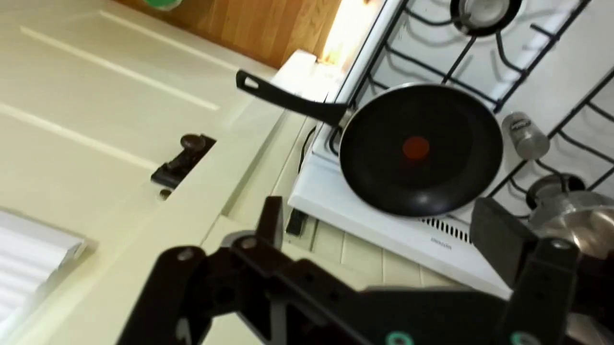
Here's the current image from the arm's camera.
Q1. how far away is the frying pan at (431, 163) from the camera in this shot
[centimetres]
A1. Approx. 62.5 centimetres

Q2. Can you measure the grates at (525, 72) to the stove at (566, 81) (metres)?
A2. Approx. 0.067 metres

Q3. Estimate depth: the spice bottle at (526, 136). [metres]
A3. Approx. 0.536 metres

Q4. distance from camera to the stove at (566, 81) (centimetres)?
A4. Approx. 57.1 centimetres

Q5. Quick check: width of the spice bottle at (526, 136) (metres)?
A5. Approx. 0.047 metres

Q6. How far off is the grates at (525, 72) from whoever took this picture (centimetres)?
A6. Approx. 57.5 centimetres

